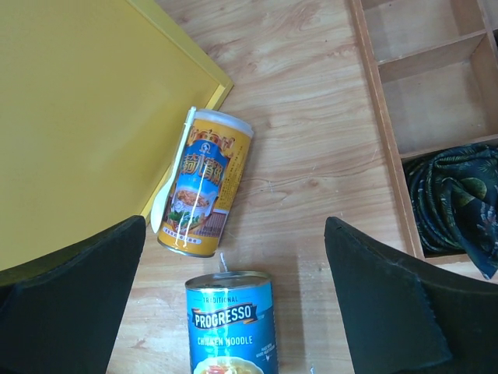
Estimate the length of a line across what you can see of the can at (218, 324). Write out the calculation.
True span ≈ 7.7 cm
Edges: (188, 326), (274, 321)
Span in pixels = sqrt((274 - 188)^2 + (326 - 321)^2) = 86 px
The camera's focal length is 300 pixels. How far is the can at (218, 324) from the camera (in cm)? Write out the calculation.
Depth = focal length * true span / span in pixels = 300 * 7.7 / 86 = 26.9 cm
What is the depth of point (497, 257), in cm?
20.0
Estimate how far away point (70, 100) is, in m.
0.222
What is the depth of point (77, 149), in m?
0.250
